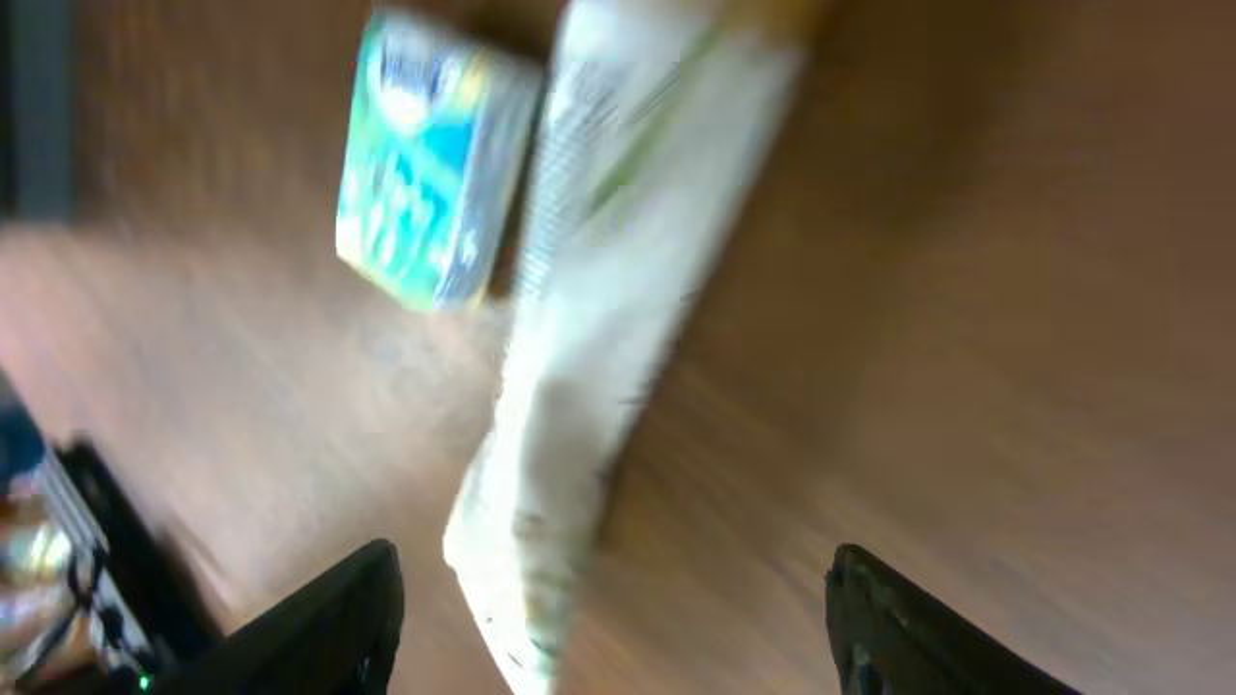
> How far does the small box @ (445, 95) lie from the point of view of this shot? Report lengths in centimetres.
16.7cm
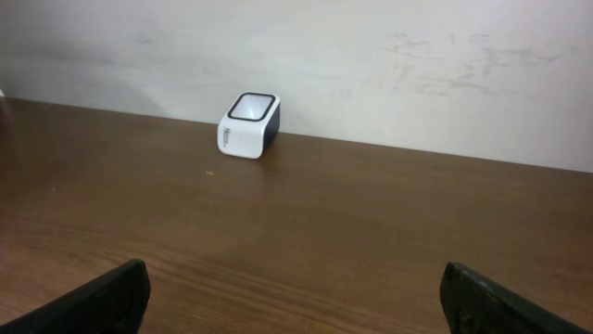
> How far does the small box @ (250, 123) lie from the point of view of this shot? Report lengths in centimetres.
53.2cm
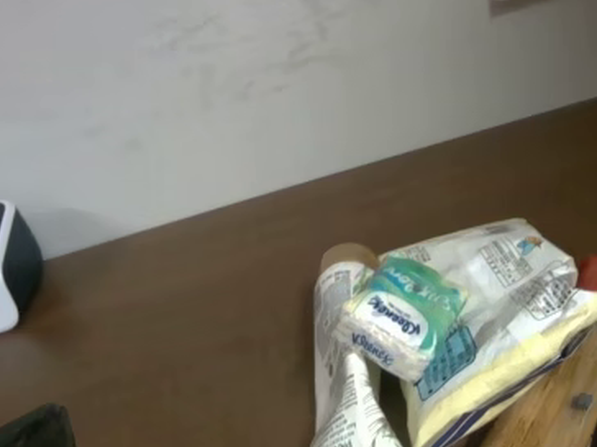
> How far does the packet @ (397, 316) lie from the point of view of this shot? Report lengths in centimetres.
26.6cm
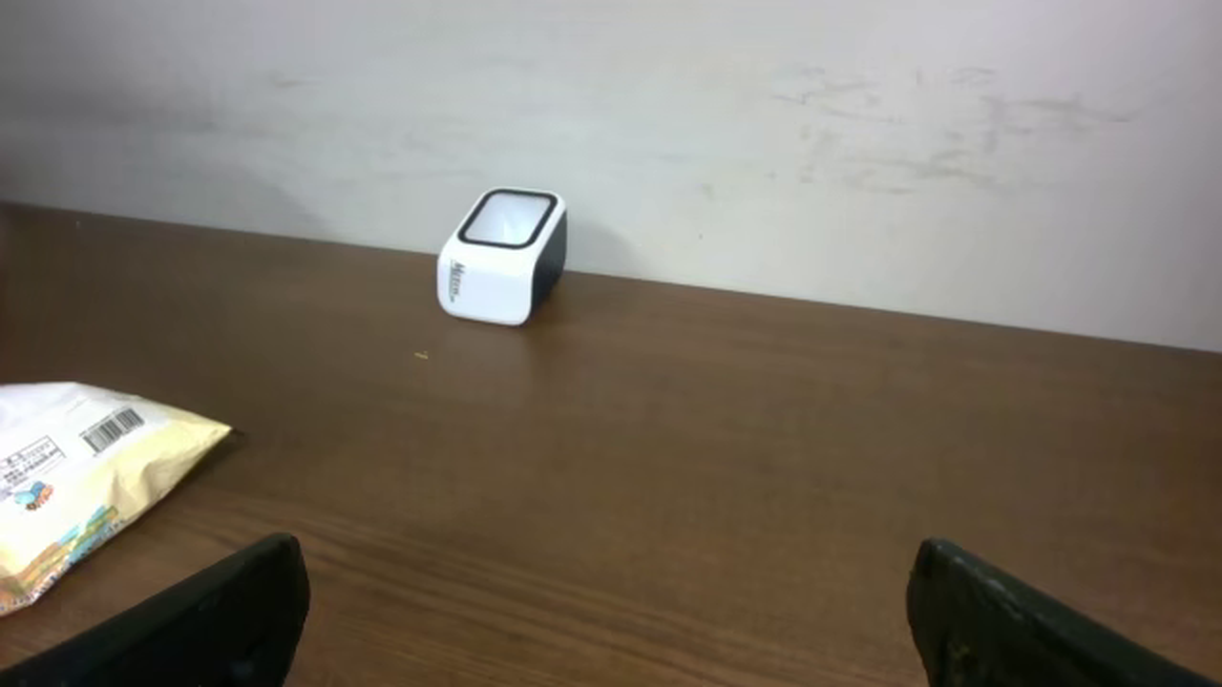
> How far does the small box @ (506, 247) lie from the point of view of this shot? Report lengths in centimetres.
53.7cm
